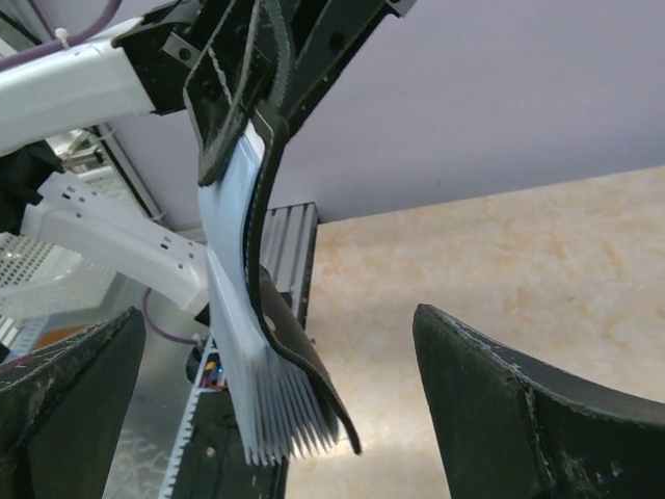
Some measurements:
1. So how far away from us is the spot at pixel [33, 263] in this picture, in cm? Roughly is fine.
82
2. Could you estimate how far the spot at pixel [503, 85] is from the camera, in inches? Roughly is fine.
25
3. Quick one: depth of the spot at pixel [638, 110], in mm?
649
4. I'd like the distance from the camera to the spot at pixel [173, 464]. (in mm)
491
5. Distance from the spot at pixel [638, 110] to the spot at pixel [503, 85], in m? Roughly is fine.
0.19
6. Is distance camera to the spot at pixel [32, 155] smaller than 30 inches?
yes
